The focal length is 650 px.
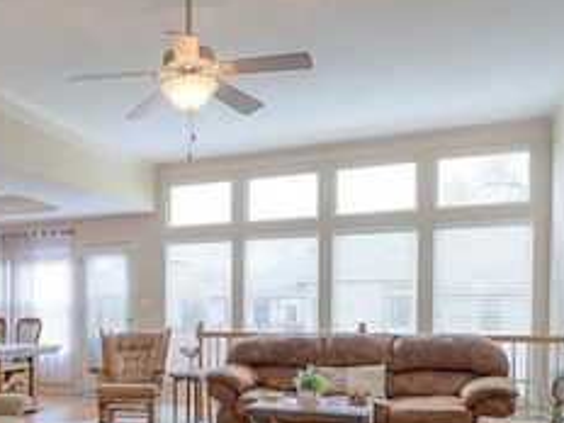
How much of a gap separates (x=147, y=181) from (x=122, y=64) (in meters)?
3.29

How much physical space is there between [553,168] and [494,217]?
64 cm

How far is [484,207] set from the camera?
23.9 ft

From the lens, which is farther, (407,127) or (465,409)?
(407,127)

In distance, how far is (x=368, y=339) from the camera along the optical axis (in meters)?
6.26

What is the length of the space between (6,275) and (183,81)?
6.35 m

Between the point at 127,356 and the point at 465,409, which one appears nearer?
the point at 465,409

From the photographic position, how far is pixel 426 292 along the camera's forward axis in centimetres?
732

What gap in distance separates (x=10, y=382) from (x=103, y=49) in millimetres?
4875

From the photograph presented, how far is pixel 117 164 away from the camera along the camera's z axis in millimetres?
7345

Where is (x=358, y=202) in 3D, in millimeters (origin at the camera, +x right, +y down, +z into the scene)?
(739, -45, 7674)

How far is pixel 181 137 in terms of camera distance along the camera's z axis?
22.9 ft

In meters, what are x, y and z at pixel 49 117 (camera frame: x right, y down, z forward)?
(-2.16, -0.87, 5.88)

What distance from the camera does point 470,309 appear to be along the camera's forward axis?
723 centimetres

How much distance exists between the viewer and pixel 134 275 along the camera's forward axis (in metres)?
8.18

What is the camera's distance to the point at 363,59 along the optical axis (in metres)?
5.25

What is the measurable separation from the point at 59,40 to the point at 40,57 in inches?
13.0

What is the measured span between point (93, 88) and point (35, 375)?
415 cm

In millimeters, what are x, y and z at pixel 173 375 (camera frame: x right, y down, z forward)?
(-1041, 1564, 6026)

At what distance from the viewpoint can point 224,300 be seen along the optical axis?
7926 millimetres

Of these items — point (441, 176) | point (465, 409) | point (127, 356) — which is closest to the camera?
point (465, 409)

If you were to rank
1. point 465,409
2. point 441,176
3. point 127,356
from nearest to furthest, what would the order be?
point 465,409 → point 127,356 → point 441,176
